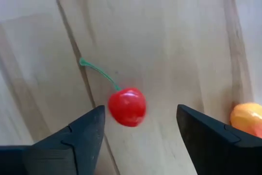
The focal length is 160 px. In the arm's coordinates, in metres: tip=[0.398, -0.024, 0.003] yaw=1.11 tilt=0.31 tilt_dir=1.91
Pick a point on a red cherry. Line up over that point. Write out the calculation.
Red cherry: pixel (126, 107)
Where the gripper would land: (144, 113)
Error right in the picture ~ -0.013 m
Error up in the picture ~ 0.006 m
Picture right, in the arm's axes = (cos(yaw), sin(yaw)) = (cos(1.11), sin(1.11)) = (0.445, 0.896)
Picture up, in the arm's axes = (-sin(yaw), cos(yaw)) = (-0.896, 0.445)
Move = error right * picture right + error up * picture up = -0.013 * (0.445, 0.896) + 0.006 * (-0.896, 0.445) = (-0.011, -0.009) m
Target = tip + move = (0.398, -0.024) + (-0.011, -0.009) = (0.387, -0.033) m
Length of the move = sqrt((-0.011)**2 + (-0.009)**2) = 0.014 m
Lined up before moving (within 0.02 m)? 0.014 < 0.02, so yes
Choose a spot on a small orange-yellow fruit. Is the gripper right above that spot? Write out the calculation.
Small orange-yellow fruit: pixel (253, 119)
Where the gripper would land: (144, 113)
Error right in the picture ~ 0.090 m
Error up in the picture ~ -0.009 m
Picture right, in the arm's axes = (cos(yaw), sin(yaw)) = (cos(1.11), sin(1.11)) = (0.445, 0.896)
Picture up, in the arm's axes = (-sin(yaw), cos(yaw)) = (-0.896, 0.445)
Move = error right * picture right + error up * picture up = 0.090 * (0.445, 0.896) + (-0.009) * (-0.896, 0.445) = (0.048, 0.077) m
Target = tip + move = (0.398, -0.024) + (0.048, 0.077) = (0.446, 0.053) m
Length of the move = sqrt(0.048**2 + 0.077**2) = 0.091 m
Lined up (within 0.02 m)? 0.091 >= 0.02, so no
